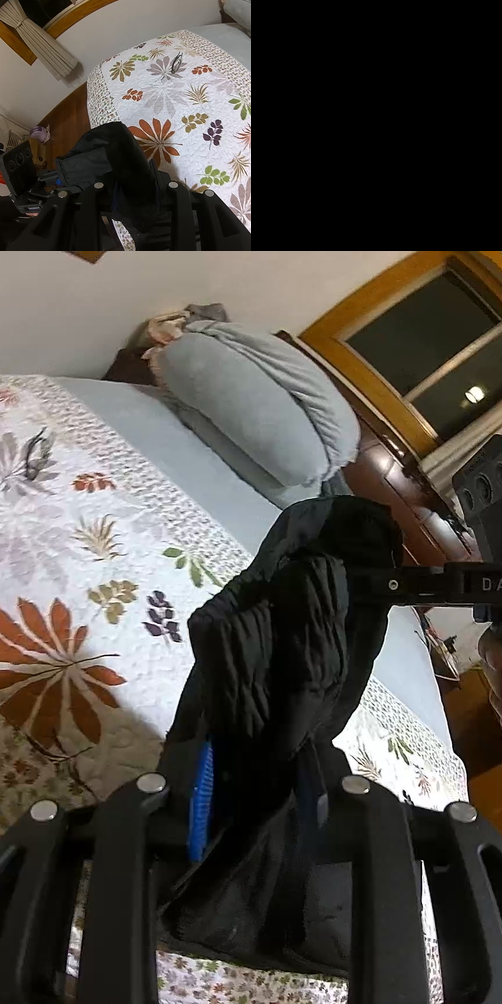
In this picture, how far from the camera is point [77, 75]? [m]
=> approx. 1.204 metres
Estimate depth: point [222, 196]. [m]
=> approx. 0.216 metres
Is it more than 0.86 metres from the camera to point [217, 77]?
=> no
how much further back is point [179, 88] compared to point [233, 174]
[m]
=> approx. 0.175 metres
So how far away from us is point [216, 145] in this picture? [m]
=> approx. 0.284 metres
